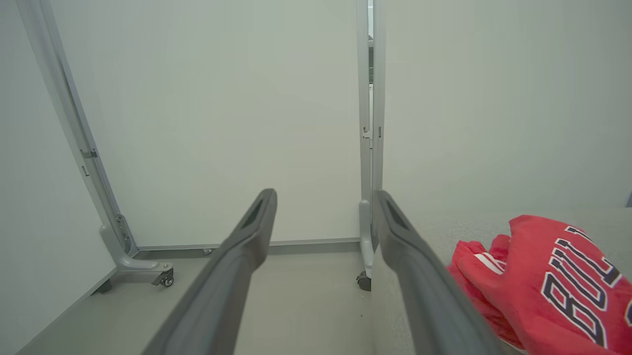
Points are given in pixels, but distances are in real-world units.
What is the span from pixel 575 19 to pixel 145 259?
68.04 inches

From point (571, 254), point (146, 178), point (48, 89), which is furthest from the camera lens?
point (146, 178)

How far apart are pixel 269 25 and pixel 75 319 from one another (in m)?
1.135

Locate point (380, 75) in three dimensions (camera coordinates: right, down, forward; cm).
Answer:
(20.0, -31.3, 73.4)

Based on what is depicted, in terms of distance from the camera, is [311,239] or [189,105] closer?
[189,105]

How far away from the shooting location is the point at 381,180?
0.839m

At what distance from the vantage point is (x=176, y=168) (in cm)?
86.1

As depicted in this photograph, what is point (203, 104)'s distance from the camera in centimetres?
78.2

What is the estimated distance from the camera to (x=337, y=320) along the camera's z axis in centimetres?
68.2

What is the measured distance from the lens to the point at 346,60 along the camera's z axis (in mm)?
725

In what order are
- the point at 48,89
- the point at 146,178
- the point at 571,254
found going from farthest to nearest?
the point at 146,178 → the point at 48,89 → the point at 571,254

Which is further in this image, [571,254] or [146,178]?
[146,178]

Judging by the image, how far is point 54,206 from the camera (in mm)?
663

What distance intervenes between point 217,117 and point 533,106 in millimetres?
1005

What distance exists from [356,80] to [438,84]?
0.249 m

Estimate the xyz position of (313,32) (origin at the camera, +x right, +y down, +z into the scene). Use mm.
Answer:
(-7, -428, 702)

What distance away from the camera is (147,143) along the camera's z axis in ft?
2.729

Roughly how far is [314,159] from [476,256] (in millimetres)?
589

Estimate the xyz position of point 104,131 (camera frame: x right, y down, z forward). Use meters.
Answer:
(-0.742, -0.162, 0.821)

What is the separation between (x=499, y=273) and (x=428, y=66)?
64.8cm

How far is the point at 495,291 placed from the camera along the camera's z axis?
22.7cm

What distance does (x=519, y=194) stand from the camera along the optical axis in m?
0.825

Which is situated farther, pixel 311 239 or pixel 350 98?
pixel 311 239
